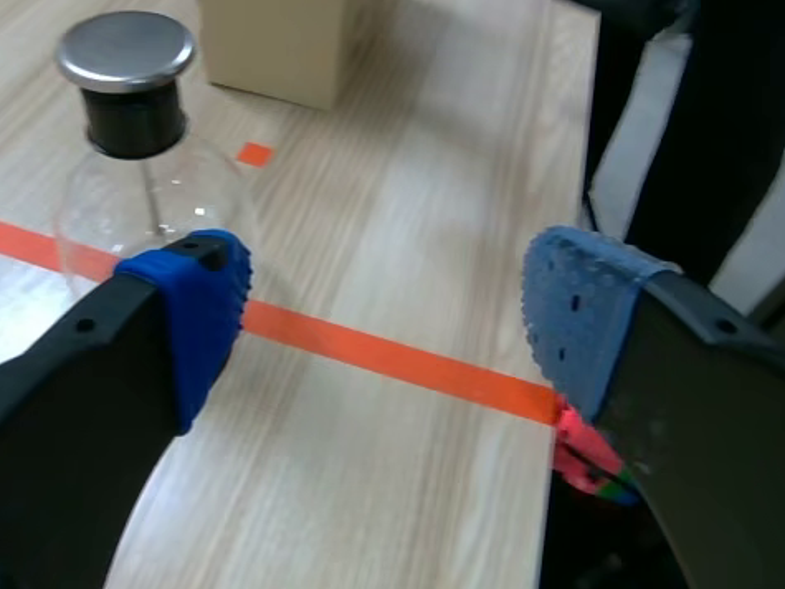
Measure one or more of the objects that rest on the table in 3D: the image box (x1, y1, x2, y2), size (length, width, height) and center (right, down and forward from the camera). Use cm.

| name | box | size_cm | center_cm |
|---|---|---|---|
| glass jar | [55, 12, 258, 294] | [8.4, 4.6, 15.3] | [-10.6, -3.9, 27.5] |

